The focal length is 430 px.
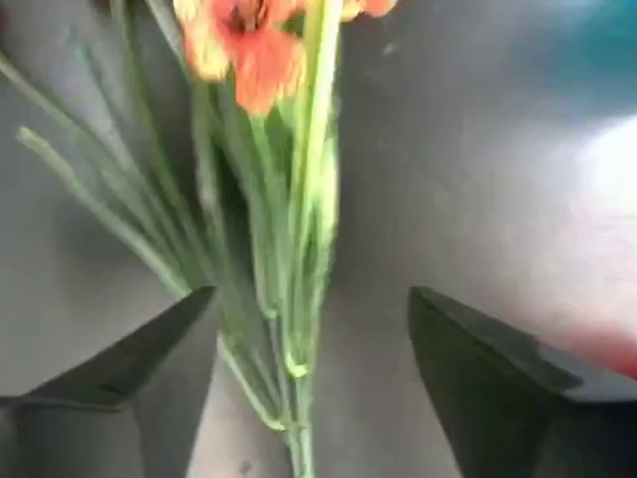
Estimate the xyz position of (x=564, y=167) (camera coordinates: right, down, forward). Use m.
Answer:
(0.096, -0.028, 0.177)

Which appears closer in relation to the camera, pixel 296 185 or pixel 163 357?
pixel 163 357

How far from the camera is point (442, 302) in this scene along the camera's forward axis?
0.313 feet

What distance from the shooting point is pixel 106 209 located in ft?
0.437

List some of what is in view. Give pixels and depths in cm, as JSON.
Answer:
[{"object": "stems", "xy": [285, 239], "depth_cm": 13.8}]

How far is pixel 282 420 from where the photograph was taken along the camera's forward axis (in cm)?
16.4

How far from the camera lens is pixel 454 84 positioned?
158 mm

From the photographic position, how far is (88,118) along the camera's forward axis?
12.9 cm

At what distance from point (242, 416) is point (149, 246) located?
7.3cm

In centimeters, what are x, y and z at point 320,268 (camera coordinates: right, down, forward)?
(0.0, 1.0, 15.1)

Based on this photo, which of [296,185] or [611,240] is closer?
[296,185]

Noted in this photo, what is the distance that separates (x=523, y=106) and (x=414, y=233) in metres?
0.063

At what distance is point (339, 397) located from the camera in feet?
0.556

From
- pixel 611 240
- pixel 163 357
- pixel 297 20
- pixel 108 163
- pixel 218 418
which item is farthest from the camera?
pixel 611 240

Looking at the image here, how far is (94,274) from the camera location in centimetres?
13.8

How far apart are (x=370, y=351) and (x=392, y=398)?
0.024 meters

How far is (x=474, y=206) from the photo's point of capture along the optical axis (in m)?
0.170

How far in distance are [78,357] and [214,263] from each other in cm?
5.8
